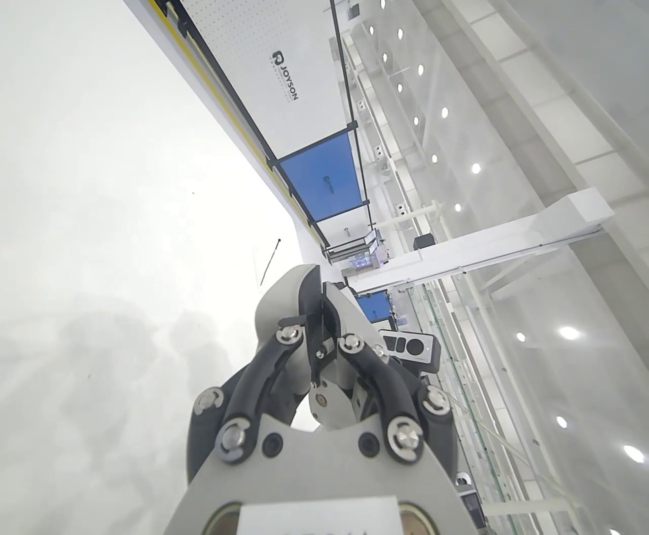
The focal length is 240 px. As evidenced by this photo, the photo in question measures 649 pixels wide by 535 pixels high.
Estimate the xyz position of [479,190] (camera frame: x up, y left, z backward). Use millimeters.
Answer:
(1441, -2568, -3644)

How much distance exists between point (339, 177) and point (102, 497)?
312.4 cm

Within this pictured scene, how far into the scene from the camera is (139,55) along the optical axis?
0.269 m

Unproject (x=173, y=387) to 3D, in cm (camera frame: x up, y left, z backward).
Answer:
(-10.0, 13.6, -21.3)

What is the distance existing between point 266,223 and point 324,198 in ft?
9.348

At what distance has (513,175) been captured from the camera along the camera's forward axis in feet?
9.815

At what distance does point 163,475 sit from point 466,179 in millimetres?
4868

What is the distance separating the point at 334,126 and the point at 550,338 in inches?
149.56

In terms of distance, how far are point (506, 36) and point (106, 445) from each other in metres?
4.572

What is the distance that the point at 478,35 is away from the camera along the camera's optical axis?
107.57 inches

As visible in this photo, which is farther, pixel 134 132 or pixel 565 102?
pixel 565 102

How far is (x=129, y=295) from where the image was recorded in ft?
0.648

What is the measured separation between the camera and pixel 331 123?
7.228 feet

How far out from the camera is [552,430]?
10.356ft

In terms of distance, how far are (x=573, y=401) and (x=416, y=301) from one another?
298.2 centimetres

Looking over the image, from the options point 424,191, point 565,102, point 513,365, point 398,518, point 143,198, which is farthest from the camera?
point 424,191

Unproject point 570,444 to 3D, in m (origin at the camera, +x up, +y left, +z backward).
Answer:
(-2.164, -3.328, -2.848)

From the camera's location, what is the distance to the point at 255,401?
0.228 ft

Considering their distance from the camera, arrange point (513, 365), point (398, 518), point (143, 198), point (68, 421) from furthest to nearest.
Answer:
1. point (513, 365)
2. point (143, 198)
3. point (68, 421)
4. point (398, 518)

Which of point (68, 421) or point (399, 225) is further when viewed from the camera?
point (399, 225)

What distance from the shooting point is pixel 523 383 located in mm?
3695

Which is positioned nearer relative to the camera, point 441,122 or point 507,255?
point 507,255

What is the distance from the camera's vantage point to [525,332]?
350.1 cm
